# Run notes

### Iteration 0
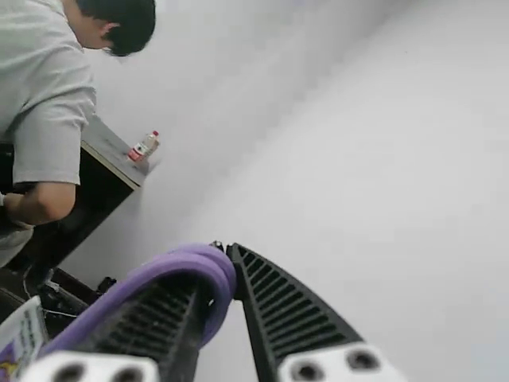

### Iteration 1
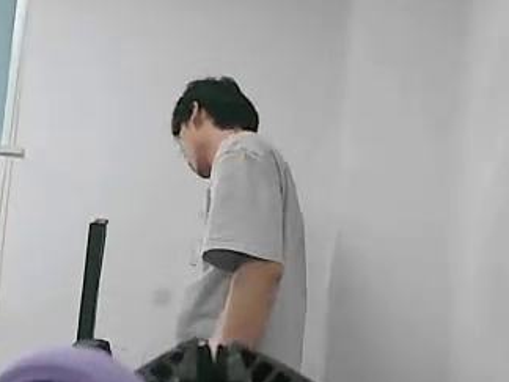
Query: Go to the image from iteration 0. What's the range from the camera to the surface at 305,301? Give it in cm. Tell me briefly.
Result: Approximately 9.8 cm.
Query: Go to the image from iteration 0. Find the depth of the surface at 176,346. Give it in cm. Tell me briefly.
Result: Roughly 8.2 cm.
